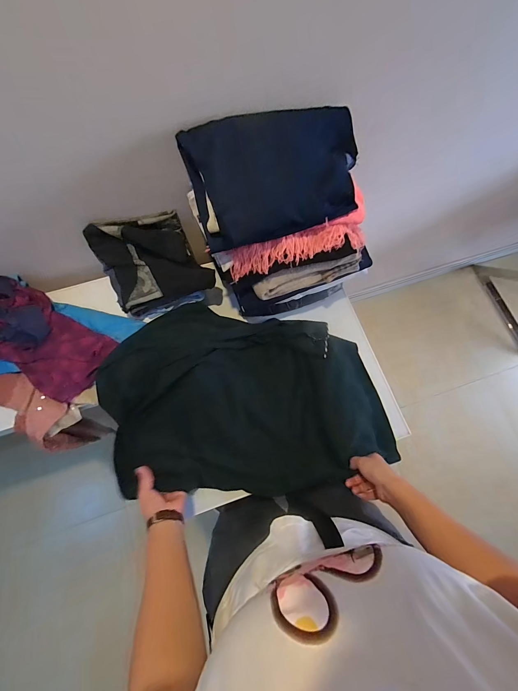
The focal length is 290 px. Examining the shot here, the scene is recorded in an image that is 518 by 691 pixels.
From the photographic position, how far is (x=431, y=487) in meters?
1.389

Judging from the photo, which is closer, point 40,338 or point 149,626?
point 149,626

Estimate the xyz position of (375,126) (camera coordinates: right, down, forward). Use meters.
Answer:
(0.605, -1.138, 1.527)

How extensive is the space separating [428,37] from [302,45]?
575mm

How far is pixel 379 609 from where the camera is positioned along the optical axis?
22.7cm

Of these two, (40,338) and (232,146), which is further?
(40,338)

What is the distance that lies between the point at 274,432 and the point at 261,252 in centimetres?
40.3

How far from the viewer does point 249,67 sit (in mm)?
1139

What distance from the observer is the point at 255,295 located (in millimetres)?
661

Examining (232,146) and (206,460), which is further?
(206,460)

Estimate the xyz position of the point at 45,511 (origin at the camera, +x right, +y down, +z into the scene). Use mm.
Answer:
(-1066, 830, 1463)

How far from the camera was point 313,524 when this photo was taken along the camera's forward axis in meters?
0.450

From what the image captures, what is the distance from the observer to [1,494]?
1400mm

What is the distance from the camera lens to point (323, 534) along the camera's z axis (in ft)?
1.392

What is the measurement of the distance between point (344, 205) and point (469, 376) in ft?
4.414

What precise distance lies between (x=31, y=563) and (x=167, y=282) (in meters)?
1.581

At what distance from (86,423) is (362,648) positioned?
100.2 centimetres

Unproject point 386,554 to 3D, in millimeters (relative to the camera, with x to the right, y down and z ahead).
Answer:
(120, 196, 275)

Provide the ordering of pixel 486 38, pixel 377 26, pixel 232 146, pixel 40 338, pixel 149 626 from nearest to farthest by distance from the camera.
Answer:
1. pixel 149 626
2. pixel 232 146
3. pixel 40 338
4. pixel 486 38
5. pixel 377 26

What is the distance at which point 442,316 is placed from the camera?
1663mm

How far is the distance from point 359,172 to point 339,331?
1357 mm

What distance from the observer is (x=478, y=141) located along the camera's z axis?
130.7 cm

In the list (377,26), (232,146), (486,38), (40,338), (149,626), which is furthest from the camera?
(377,26)
